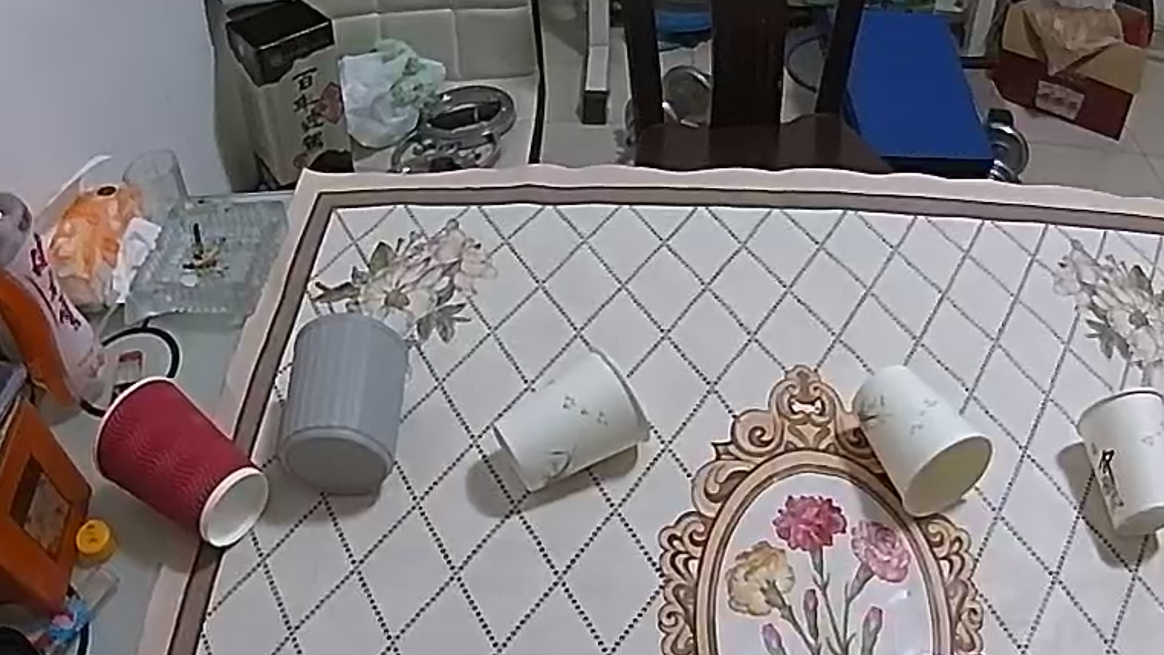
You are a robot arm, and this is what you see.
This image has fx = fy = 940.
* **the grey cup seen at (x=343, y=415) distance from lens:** 61.2 cm.
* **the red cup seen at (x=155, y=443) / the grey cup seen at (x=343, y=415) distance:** 13.5 cm.
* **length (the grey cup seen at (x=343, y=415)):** 12.8 cm.
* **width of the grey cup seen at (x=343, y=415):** 7.9 cm.
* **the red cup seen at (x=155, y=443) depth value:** 60.9 cm.
